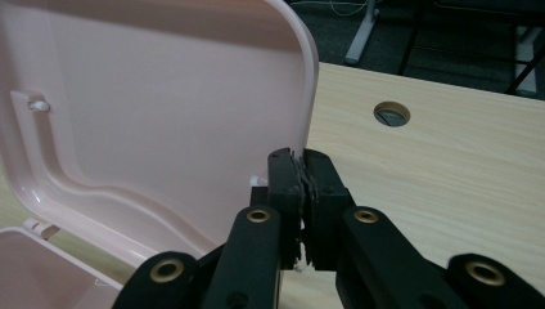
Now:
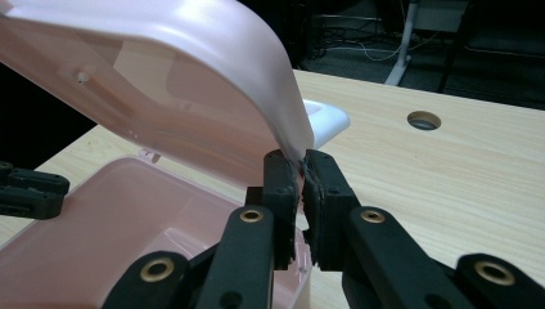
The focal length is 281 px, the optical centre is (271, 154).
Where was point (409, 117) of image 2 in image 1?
[376, 109]
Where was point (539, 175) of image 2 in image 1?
[509, 179]
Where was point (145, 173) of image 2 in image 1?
[41, 245]
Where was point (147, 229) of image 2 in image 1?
[71, 286]
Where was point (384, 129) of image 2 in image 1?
[349, 127]
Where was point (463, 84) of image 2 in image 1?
[431, 40]
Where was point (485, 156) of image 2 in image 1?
[456, 157]
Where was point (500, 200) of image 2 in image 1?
[470, 212]
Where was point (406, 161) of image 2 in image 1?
[373, 168]
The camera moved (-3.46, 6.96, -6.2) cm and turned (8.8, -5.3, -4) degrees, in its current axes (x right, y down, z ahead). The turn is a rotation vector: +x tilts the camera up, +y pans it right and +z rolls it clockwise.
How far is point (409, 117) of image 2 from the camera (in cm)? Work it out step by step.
Same point in image 1: (376, 109)
Lens distortion: small
Corrected for the turn = (376, 109) rotated by (-8.8, 5.3, 4) degrees = (407, 160)
Parallax in y = 160 - 117 = 43 px
Pixels from centre = 160 - 154 = 6 px
Depth = (focal length * move down - pixels from centre * move ahead) / parallax = (281 * 6.96 - 6 * (-6.2)) / 43 = (1955.76 - (-37.2)) / 43 = 1992.96 / 43 = 46.3 cm
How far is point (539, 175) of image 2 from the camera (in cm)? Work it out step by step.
Same point in image 1: (509, 179)
Lens distortion: small
Corrected for the turn = (509, 179) rotated by (-8.8, 5.3, 4) degrees = (562, 248)
Parallax in y = 248 - 175 = 73 px
Pixels from centre = 248 - 154 = 94 px
Depth = (focal length * move down - pixels from centre * move ahead) / parallax = (281 * 6.96 - 94 * (-6.2)) / 73 = (1955.76 - (-582.8)) / 73 = 2538.56 / 73 = 34.8 cm
